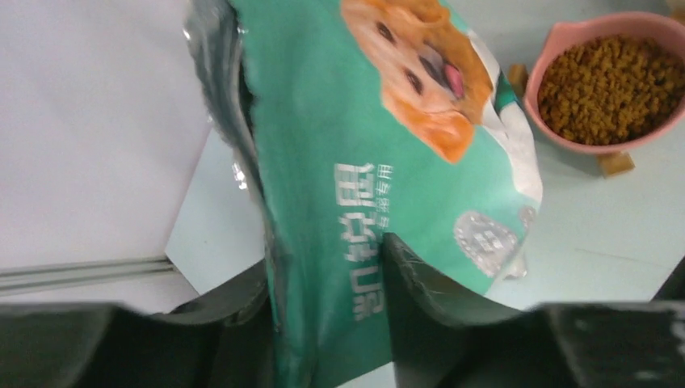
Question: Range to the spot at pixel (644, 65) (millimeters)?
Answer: 315

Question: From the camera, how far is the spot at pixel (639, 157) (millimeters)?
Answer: 339

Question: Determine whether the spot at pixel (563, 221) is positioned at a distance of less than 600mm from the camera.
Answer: Yes.

